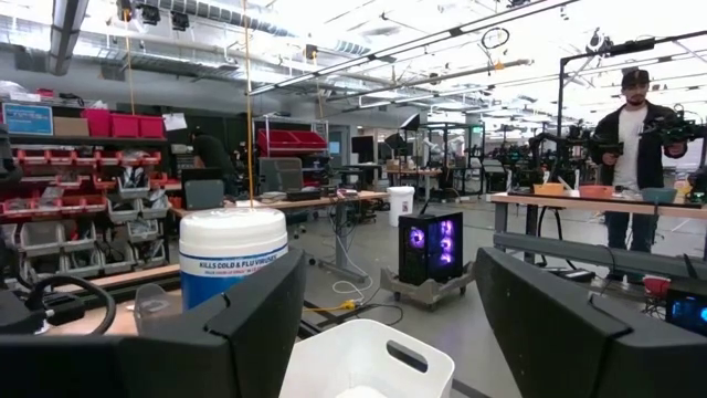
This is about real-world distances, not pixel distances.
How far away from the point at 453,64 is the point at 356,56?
145.6 cm

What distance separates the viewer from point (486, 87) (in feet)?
16.867

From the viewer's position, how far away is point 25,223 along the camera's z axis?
6.700 feet

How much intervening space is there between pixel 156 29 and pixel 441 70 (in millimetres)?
3760

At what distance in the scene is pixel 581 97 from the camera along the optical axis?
145.43 inches

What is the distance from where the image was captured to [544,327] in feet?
0.239

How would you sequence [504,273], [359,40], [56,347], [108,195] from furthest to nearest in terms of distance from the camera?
[359,40] > [108,195] > [504,273] > [56,347]

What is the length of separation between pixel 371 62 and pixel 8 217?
4.506m

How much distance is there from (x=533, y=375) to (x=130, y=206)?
8.637 feet

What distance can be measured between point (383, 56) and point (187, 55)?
257.2 cm

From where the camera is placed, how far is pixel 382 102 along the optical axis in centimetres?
535.5

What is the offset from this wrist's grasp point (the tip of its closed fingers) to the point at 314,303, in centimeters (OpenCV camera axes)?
(-28.4, 68.1, 231.8)

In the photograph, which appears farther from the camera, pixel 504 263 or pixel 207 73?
pixel 207 73

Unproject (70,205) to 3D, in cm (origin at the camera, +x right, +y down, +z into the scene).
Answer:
(-172.3, 2.8, 214.2)

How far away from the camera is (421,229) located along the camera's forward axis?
2214mm

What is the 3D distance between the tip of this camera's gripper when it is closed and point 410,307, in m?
2.339

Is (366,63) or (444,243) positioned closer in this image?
(444,243)

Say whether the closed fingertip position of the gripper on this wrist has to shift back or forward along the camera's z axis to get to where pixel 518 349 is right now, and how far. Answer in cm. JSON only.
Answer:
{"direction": "back", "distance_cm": 2.7}

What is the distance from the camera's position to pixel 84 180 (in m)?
2.187

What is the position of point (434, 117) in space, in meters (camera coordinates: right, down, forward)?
(1.230, -1.267, 5.480)

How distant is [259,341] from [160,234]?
2.610 meters

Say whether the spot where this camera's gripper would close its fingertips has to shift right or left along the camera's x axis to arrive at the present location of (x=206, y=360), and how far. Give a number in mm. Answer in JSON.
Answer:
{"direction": "left", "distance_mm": 32}

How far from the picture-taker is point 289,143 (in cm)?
366.6

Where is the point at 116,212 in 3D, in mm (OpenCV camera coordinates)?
(-1469, 77, 2186)

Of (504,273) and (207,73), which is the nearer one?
(504,273)

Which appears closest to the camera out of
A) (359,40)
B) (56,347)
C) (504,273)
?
(56,347)

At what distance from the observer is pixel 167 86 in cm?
475.3
